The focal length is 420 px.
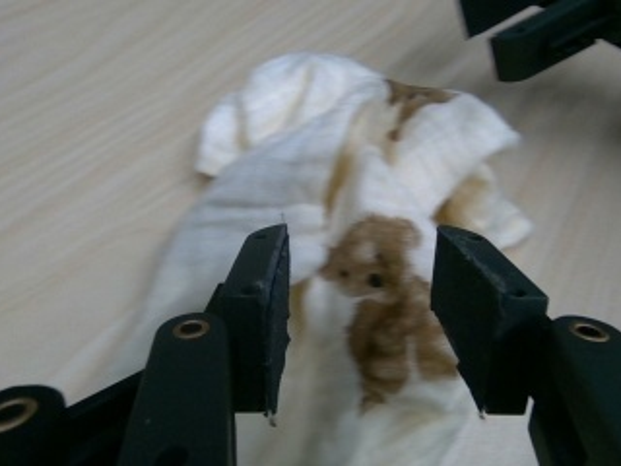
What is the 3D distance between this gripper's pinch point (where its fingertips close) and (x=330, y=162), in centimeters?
4.1

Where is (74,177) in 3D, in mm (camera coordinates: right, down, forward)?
(-101, -24, 183)

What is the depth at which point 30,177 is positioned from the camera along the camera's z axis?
181 mm

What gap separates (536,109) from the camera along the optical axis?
0.253 meters

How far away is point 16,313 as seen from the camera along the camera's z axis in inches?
5.95

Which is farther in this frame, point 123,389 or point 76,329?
point 76,329

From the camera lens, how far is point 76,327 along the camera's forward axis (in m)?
0.151

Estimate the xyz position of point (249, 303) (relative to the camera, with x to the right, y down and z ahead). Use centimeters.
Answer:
(-1.0, 1.2, 7.0)

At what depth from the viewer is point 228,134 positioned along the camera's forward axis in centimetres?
19.0

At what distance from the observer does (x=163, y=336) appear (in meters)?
0.067

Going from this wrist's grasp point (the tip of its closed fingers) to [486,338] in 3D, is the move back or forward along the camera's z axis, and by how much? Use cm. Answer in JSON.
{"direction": "back", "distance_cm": 3.9}

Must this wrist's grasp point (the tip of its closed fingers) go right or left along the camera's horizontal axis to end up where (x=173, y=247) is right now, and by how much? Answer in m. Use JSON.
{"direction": "left", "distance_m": 0.061}

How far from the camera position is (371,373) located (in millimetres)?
114

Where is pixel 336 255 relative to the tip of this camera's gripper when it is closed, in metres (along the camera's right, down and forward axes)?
(-0.006, -0.001, 0.016)

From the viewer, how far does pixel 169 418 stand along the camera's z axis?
0.053 metres

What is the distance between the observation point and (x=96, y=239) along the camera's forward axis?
6.67 inches

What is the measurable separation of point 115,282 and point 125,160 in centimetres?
6.0

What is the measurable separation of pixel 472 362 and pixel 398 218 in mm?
61

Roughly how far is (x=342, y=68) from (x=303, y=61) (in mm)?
19

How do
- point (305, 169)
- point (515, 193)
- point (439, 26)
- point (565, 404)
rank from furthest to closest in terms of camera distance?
point (439, 26), point (515, 193), point (305, 169), point (565, 404)

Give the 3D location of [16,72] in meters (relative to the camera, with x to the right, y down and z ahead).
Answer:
(-0.144, -0.079, 0.211)

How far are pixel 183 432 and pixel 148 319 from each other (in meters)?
0.100

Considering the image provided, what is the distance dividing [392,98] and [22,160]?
160 millimetres

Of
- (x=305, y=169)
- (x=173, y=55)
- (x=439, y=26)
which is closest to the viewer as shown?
(x=305, y=169)

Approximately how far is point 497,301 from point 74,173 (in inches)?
7.05

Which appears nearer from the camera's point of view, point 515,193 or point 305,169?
point 305,169

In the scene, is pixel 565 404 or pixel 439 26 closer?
pixel 565 404
